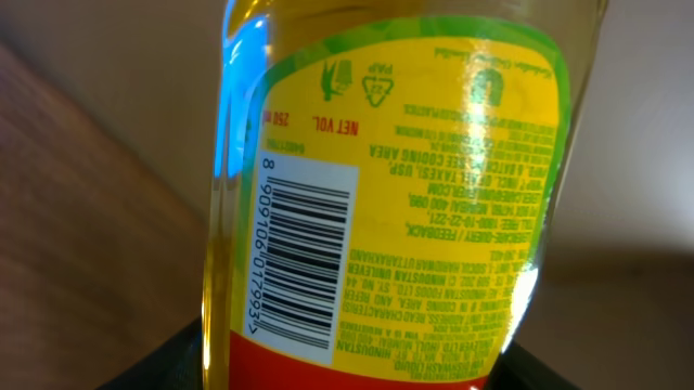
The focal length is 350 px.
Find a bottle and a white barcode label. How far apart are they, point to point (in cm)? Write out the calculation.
Bottle: pixel (398, 101), depth ≈ 5.0 cm
White barcode label: pixel (307, 187), depth ≈ 5.3 cm
Gap in the image plane ≈ 1.8 cm
Depth gap = 5.3 - 5.0 = 0.3 cm
Total distance = sqrt(gap in the image plane^2 + depth gap^2) = sqrt(1.8^2 + 0.3^2) = 1.8 cm
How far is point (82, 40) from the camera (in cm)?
19.6
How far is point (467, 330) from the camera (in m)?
0.056
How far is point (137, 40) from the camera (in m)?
0.195
